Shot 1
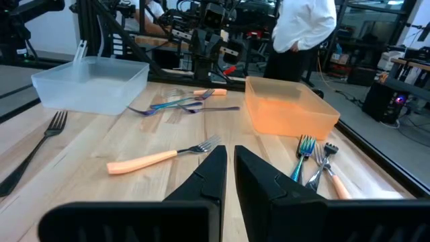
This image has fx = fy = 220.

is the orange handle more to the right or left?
left
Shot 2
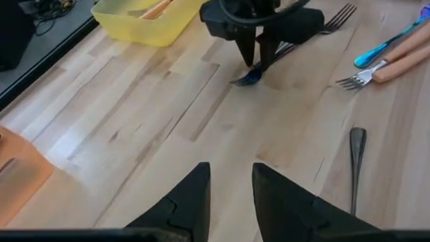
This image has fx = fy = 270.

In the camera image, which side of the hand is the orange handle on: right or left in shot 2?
right
